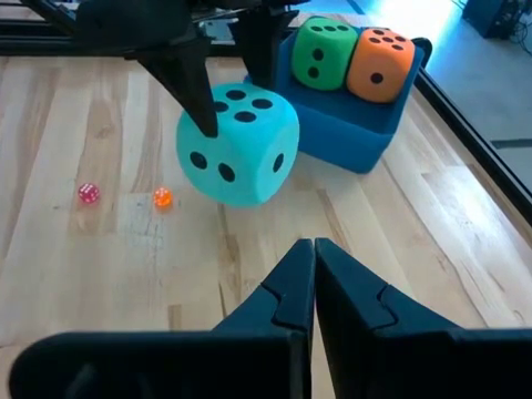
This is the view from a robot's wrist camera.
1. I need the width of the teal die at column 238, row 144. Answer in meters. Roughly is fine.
about 0.10 meters
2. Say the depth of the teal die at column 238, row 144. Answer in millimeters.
about 268 millimeters
